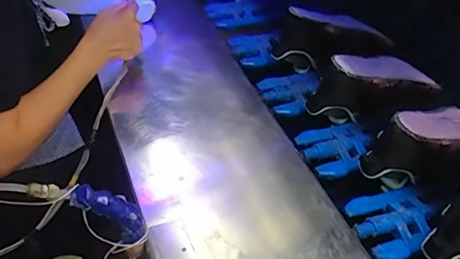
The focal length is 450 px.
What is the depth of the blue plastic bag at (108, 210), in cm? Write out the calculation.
Edges: (78, 185), (144, 235)
Physical size ≈ 8.5 cm
Apparent size = √((144 - 78)² + (235 - 185)²) = 83 px
Depth = focal length · physical size / apparent size = 450 · 8.5 / 83 = 46.1 cm
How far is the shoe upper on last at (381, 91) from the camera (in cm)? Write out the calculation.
Edges: (318, 85), (440, 89)
Physical size ≈ 19.4 cm
Apparent size = √((440 - 318)² + (89 - 85)²) = 122 px
Depth = focal length · physical size / apparent size = 450 · 19.4 / 122 = 71.6 cm
